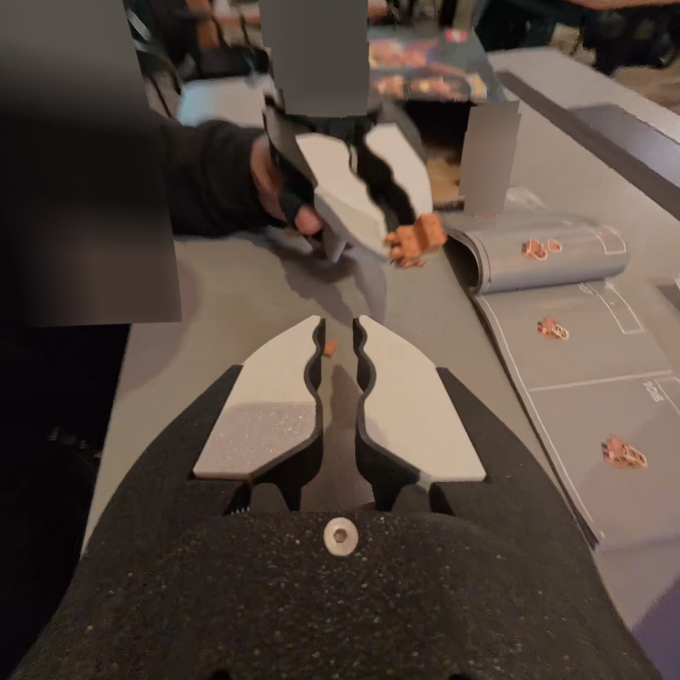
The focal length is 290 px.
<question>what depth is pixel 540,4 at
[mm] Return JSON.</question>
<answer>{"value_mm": 1755}</answer>
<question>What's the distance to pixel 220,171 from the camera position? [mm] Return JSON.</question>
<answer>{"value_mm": 262}</answer>
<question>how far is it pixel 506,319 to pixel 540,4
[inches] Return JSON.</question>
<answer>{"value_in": 109.2}</answer>
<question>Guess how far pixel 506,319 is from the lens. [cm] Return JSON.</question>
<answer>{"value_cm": 23.6}</answer>
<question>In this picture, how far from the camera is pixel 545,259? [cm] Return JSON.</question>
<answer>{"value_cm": 23.5}</answer>
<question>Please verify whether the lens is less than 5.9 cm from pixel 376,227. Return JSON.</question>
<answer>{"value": false}</answer>
